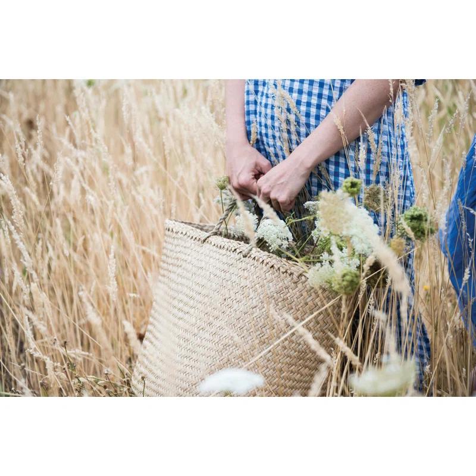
Estimate the distance that separates the point at (181,152) and the point at (355,262). Answer in meters. A rough figure will do. 0.8
What is the depth value of the point at (181,152), in meters? A rough figure will do. 2.1
Estimate depth: the point at (355,262). Answer in meters. A rough figure will do. 1.4
How distant is the point at (355,95) from the woven straw basket at (228,317), in meters? A rough figure will do. 0.5
What's the camera depth reading for the woven straw basket, in meters? A rough figure will do. 1.5
